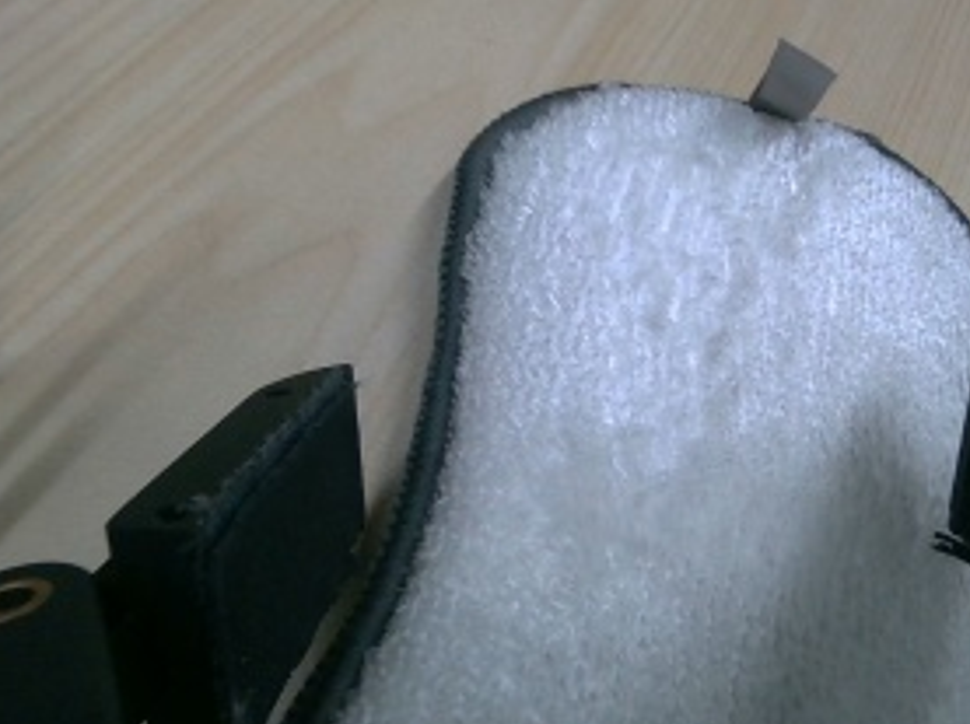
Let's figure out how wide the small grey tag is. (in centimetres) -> 1.2 cm
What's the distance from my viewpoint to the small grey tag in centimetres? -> 13.6 cm
